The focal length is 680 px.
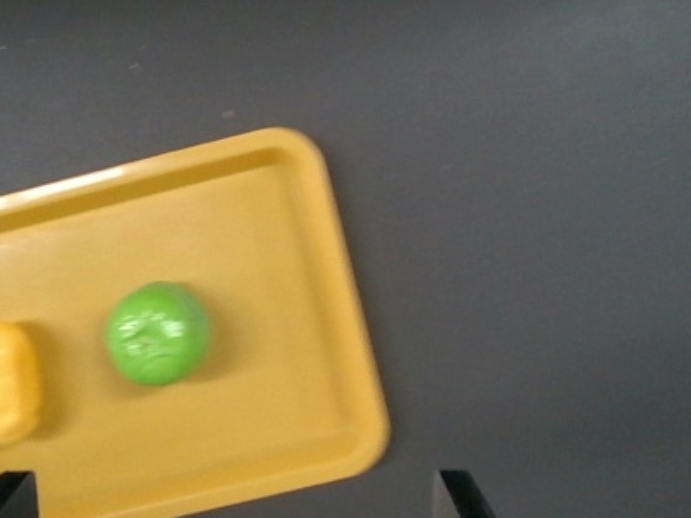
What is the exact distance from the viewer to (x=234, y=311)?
1.699 ft

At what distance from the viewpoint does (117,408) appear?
1.678 ft

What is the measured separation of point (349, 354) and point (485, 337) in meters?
0.110

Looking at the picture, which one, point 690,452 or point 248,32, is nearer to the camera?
point 248,32

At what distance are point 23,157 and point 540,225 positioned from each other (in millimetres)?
404

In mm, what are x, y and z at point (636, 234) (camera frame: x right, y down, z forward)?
(222, -19, 546)

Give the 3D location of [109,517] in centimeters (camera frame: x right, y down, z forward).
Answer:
(-17.7, 19.4, 48.8)

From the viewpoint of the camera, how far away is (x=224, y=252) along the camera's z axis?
0.515m

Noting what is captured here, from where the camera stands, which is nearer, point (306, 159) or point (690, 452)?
point (306, 159)

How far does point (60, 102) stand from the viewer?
502mm

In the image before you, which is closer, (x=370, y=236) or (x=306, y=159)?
(x=306, y=159)

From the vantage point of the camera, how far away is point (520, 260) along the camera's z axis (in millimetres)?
538

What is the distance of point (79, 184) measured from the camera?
47.3 centimetres

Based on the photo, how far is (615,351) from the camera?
547 millimetres

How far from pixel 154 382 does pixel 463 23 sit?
355 mm

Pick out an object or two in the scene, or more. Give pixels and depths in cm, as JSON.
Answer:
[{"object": "tray", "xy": [264, 257], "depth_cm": 51.8}]

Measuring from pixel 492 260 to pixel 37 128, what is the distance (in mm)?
368

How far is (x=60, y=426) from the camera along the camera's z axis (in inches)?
19.98
